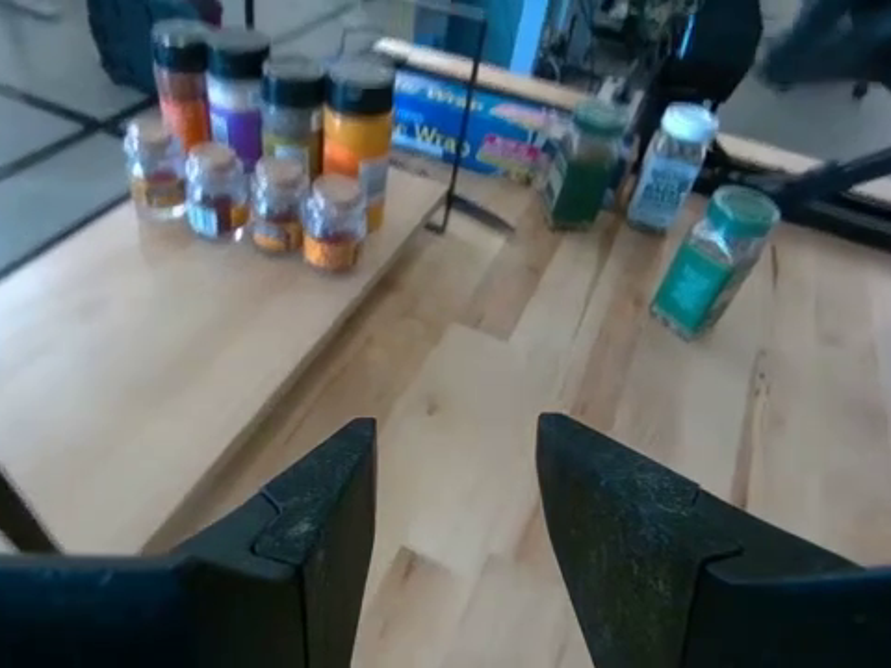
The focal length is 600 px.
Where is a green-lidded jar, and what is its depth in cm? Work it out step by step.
Position in the image: (723, 242)
Opposite edges: (670, 327), (758, 192)
Span in pixels = √((758 - 670)² + (327 - 192)²) = 161 px
Real span ≈ 11.4 cm
Distance from the camera = focal length · real span / span in pixels = 600 · 11.4 / 161 = 42.5 cm
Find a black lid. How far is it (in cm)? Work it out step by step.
Position in the image: (240, 47)
Opposite edges: (210, 53), (268, 53)
Span in pixels = 268 - 210 = 58 px
Real span ≈ 3.7 cm
Distance from the camera = focal length · real span / span in pixels = 600 · 3.7 / 58 = 38.3 cm
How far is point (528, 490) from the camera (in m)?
0.36
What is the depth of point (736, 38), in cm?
53.0
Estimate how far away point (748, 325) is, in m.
0.49
